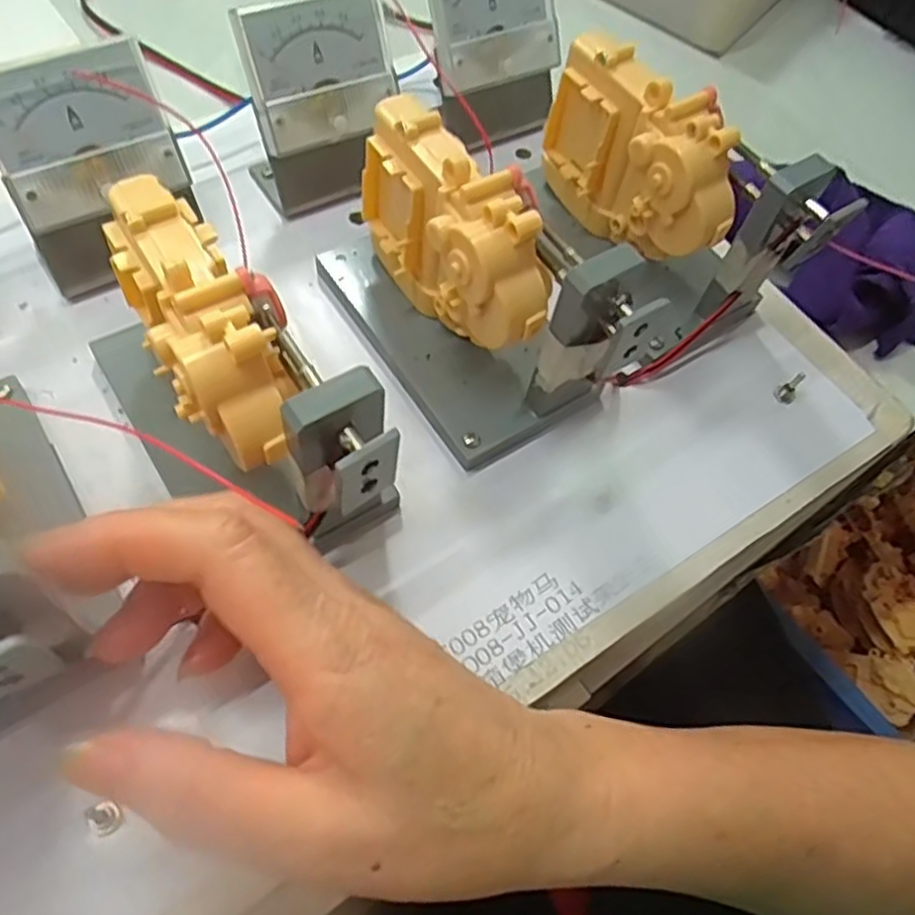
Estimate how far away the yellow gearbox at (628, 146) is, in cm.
30.7
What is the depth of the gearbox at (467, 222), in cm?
27.7
